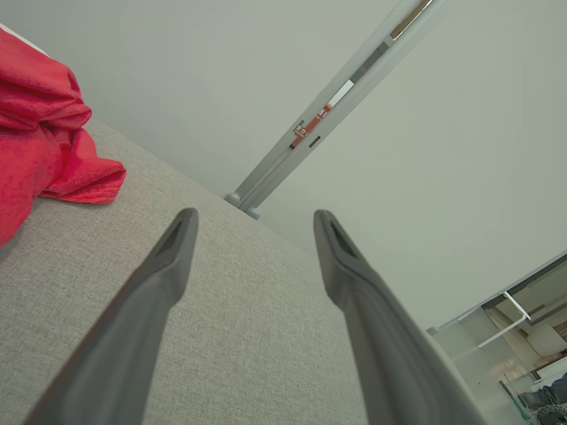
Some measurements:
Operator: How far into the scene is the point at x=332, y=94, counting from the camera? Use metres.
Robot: 0.661 m.
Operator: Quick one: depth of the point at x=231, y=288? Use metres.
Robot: 0.306 m.
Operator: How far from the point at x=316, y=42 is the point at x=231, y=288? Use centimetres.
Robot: 54.2 cm.
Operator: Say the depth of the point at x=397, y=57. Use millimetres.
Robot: 631 mm.
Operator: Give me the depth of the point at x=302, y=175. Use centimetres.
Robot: 75.7 cm.
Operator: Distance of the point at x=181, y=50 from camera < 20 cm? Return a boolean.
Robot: False
